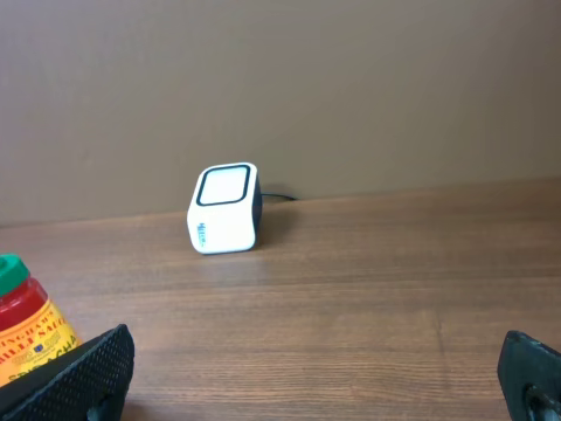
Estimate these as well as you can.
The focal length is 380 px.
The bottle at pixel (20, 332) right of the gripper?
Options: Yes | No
No
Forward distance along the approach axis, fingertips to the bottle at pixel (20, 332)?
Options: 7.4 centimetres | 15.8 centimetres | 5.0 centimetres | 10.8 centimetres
10.8 centimetres
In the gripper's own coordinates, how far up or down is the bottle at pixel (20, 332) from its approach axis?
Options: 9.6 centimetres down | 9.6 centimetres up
9.6 centimetres down
